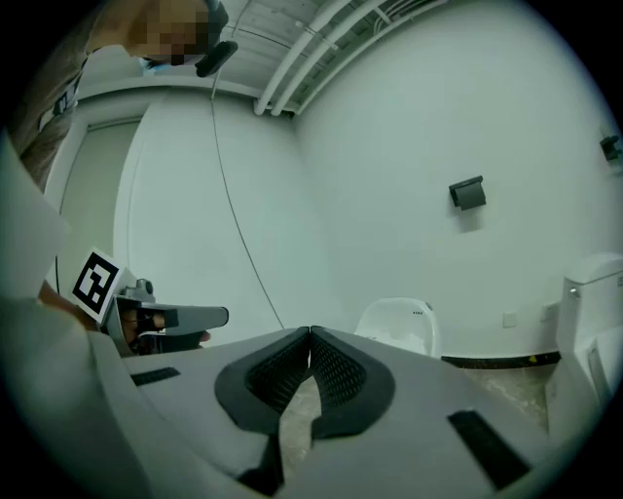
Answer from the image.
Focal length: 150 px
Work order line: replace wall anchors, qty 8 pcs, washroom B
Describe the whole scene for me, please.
A gripper with dark ridged fingertips is in the foreground of a room with pale walls and white bathroom fixtures. A dark holder is mounted on the right-hand wall and pipes run along the ceiling. On the left, a person with a blurred-out face is partly visible near a second gripper carrying a black-and-white square marker.
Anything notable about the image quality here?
Strong fisheye distortion, dark corners, slightly soft
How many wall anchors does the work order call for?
8 pcs
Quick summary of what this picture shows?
A wide-angle view from a gripper in a pale-walled bathroom, with a person and another gripper off to the left.
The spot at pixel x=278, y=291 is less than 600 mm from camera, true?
no
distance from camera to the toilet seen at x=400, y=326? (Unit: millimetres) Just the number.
610
